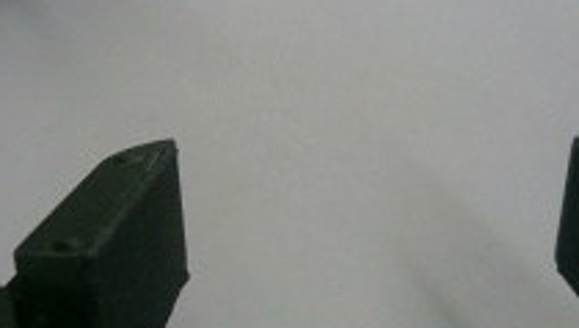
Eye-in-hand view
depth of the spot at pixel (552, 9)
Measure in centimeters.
21.6
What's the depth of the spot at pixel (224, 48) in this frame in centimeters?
26.7
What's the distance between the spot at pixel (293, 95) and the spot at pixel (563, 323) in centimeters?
12.9
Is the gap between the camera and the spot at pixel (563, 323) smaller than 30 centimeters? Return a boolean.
true
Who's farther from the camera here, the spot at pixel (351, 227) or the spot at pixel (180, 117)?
spot at pixel (180, 117)
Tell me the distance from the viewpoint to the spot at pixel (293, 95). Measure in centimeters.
23.4
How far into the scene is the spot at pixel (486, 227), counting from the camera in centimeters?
17.2
